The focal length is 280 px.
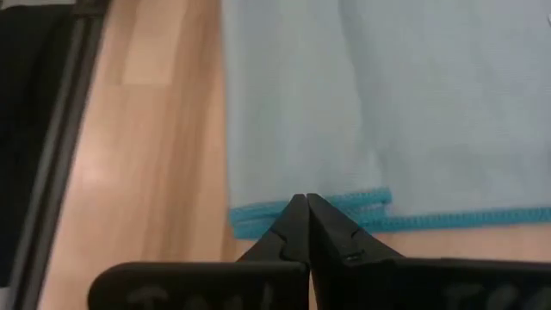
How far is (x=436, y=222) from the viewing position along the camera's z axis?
0.126 m

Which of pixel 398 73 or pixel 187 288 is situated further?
pixel 398 73

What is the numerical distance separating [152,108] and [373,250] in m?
0.146

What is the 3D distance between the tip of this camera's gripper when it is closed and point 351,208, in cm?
3.4

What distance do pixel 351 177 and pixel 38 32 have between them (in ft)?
1.800

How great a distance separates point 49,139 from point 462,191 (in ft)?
0.754

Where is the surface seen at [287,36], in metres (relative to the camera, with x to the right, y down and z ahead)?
(0.006, -0.068, 0.159)

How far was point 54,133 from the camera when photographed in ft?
0.556

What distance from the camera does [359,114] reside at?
143mm

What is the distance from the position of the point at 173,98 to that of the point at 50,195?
9.1cm

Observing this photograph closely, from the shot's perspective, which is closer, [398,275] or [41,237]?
[398,275]

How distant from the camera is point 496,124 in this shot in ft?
0.432

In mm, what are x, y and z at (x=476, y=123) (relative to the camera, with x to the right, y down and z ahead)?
(97, -16, 133)

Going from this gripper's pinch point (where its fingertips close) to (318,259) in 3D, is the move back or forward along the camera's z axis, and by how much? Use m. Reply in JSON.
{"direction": "back", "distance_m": 0.030}

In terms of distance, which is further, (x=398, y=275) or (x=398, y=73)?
(x=398, y=73)

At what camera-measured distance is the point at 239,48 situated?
6.38 inches

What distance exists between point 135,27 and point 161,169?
0.096 meters

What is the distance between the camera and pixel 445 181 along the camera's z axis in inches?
5.12

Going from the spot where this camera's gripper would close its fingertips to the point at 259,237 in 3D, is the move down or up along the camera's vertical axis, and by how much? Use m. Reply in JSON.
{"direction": "down", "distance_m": 0.021}

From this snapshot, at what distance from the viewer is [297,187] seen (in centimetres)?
13.7

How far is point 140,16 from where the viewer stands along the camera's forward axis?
17.9 cm

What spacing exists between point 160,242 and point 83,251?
4.5 cm

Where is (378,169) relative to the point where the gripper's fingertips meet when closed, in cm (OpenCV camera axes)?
(3.9, -1.2, 2.6)

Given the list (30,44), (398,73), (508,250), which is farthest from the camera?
(30,44)

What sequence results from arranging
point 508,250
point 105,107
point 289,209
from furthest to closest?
1. point 105,107
2. point 508,250
3. point 289,209

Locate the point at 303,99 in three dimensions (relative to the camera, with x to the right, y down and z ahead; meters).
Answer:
(0.015, -0.030, 0.148)

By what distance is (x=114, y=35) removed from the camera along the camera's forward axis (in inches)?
7.03
